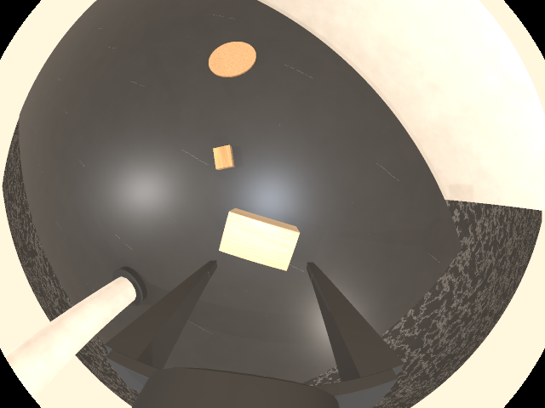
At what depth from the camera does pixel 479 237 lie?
1064 millimetres

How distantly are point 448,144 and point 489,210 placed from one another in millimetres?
1871

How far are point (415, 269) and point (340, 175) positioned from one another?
262 millimetres

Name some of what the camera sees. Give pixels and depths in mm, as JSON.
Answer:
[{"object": "block", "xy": [259, 239], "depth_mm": 254}, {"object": "coaster", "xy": [232, 59], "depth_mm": 272}]

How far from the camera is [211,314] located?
1.030 ft

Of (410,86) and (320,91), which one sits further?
(410,86)

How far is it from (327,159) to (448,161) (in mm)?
442

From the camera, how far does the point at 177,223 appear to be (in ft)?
0.983

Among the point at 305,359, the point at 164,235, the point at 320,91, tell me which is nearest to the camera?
the point at 320,91

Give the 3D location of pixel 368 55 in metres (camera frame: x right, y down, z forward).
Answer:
(0.264, -0.410, 0.371)

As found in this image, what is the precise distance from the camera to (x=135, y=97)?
280 millimetres

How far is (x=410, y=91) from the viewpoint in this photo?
352mm

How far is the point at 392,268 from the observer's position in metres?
0.306

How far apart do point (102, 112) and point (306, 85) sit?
0.447m

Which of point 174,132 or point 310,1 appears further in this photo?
point 310,1

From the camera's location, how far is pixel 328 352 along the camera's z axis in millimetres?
322

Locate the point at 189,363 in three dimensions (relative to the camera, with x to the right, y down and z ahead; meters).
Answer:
(-0.207, 0.397, 0.329)

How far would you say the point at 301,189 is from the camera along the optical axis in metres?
0.295
